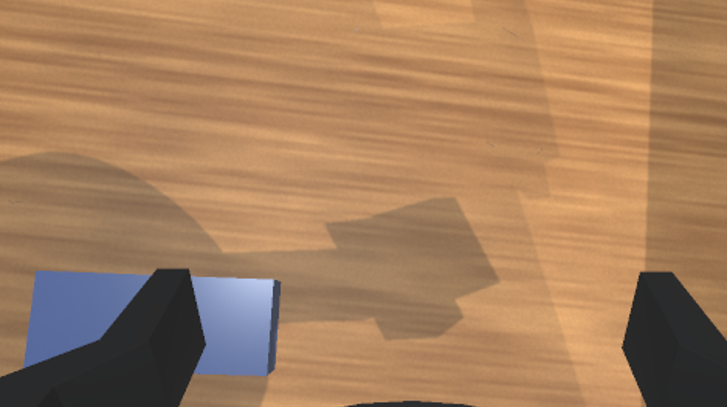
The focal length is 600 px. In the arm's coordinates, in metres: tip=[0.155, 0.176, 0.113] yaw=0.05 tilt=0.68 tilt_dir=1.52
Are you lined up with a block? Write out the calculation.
Block: pixel (101, 297)
Spot straight below the gripper: (402, 308)
Error right in the image ≈ -0.069 m
Error up in the image ≈ 0.001 m
Image right, in the arm's axes = (cos(yaw), sin(yaw)) = (cos(0.05), sin(0.05)) = (0.999, 0.050)
Image up, in the arm's axes = (-sin(yaw), cos(yaw)) = (-0.050, 0.999)
Move = error right × image right + error up × image up = -0.069 × (0.999, 0.050) + 0.001 × (-0.050, 0.999) = (-0.069, -0.002) m
New position = tip + move = (0.155, 0.176) + (-0.069, -0.002) = (0.086, 0.174) m
Distance to move = √((-0.069)² + (-0.002)²) = 0.069 m
Lined up (within 0.02 m)? 0.069 ≥ 0.02, so no
